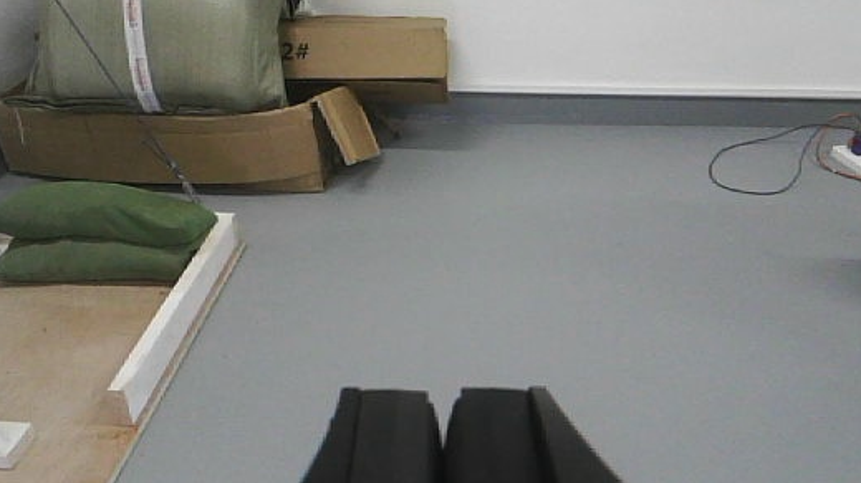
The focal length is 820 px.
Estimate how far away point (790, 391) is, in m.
1.540
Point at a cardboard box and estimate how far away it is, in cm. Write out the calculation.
Pixel: (287, 149)
Opposite edges: (1, 149), (374, 138)
Apparent size = sqrt((374 - 1)^2 + (149 - 138)^2) = 373 px
True size ≈ 101.5 cm
Depth = focal length * true size / apparent size = 820 * 101.5 / 373 = 223.1 cm
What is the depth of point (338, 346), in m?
1.655
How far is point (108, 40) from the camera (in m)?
2.061
